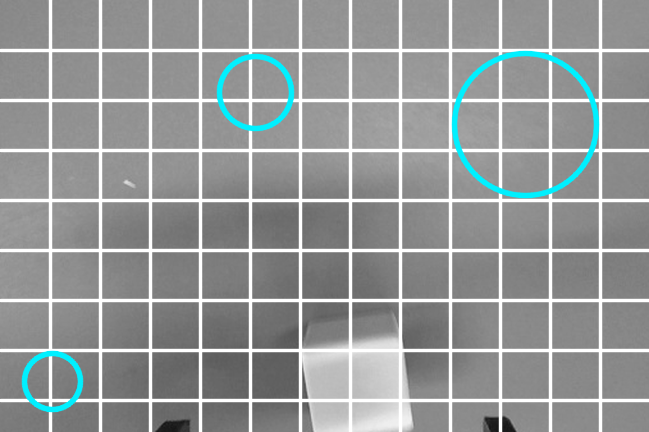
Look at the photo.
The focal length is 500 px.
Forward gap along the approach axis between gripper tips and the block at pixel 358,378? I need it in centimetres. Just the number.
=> 8
